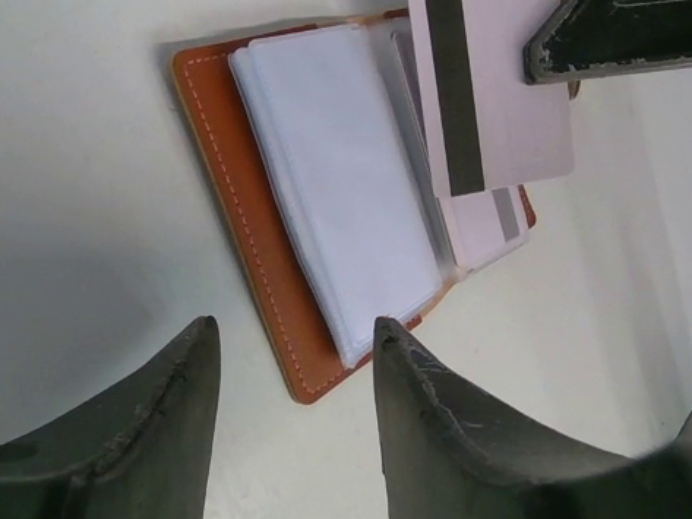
From the camera, how far is the pale credit card at (498, 67)?
Answer: 214 millimetres
Give me the side offset to the pale credit card at (498, 67), measured from the fingertips.
Answer: right: 69 millimetres
